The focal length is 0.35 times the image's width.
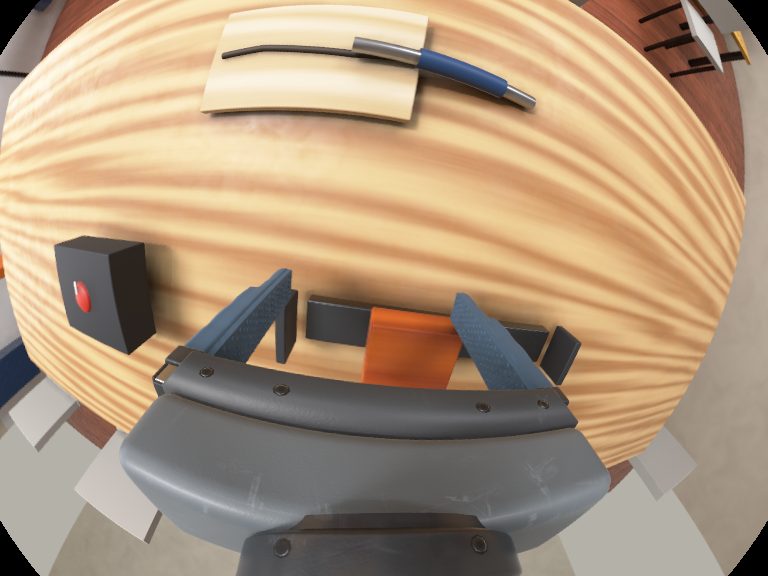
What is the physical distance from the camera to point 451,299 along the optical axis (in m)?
0.291

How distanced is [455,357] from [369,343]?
7.2cm

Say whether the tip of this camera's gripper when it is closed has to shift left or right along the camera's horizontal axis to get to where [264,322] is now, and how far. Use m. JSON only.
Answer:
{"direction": "left", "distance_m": 0.062}

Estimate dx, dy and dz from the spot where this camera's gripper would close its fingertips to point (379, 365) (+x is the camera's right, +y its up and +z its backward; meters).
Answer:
(0.004, -0.057, -0.004)

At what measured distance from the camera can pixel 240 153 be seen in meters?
0.229

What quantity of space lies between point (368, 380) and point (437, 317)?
0.080 metres

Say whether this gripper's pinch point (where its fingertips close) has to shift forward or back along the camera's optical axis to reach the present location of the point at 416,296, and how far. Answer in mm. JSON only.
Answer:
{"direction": "forward", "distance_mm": 80}

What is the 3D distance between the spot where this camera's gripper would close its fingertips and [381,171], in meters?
0.123

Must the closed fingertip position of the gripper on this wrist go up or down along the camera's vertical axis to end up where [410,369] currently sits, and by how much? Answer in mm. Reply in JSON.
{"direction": "down", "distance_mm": 61}

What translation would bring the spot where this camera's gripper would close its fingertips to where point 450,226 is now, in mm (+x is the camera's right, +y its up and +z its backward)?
(75, 68, -56)

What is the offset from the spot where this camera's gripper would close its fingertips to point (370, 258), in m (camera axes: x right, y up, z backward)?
(-0.006, 0.035, -0.065)

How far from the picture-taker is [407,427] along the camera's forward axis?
62mm

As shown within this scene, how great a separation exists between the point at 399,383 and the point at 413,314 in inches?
2.38

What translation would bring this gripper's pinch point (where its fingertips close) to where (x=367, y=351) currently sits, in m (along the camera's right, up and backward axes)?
(-0.005, -0.044, -0.001)

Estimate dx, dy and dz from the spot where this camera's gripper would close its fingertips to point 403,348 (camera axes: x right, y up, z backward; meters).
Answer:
(0.023, -0.042, 0.000)

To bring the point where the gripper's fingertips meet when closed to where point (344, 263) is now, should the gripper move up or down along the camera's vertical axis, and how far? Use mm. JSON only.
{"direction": "up", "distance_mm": 31}

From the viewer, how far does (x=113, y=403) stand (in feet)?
1.170

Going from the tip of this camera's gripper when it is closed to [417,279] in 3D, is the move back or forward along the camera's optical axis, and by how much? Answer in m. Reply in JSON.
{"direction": "forward", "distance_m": 0.074}

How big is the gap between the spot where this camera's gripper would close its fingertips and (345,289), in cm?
8.2

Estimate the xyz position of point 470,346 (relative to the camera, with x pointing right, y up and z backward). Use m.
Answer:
(0.057, -0.038, -0.168)
